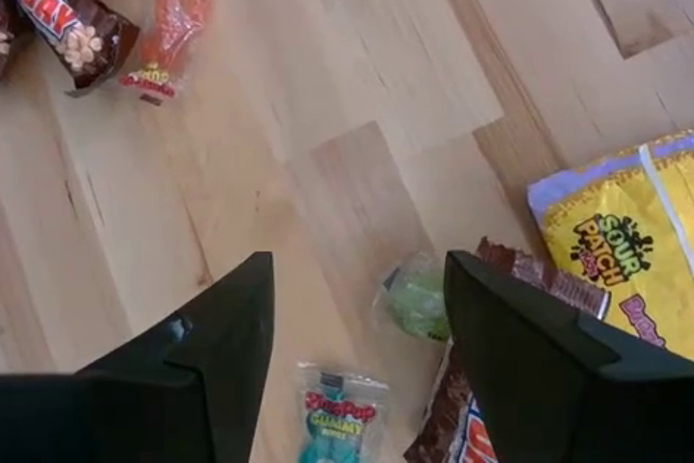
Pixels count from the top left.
**Question:** What forward distance along the gripper's pointing direction separates the fingertips from the yellow bag at (682,249) (cm)? Round it. Leave out the unit.
**Answer:** 4

**Question:** left shift needed to align gripper with the yellow bag at (682,249)? Reply YES or NO.
**Answer:** NO.

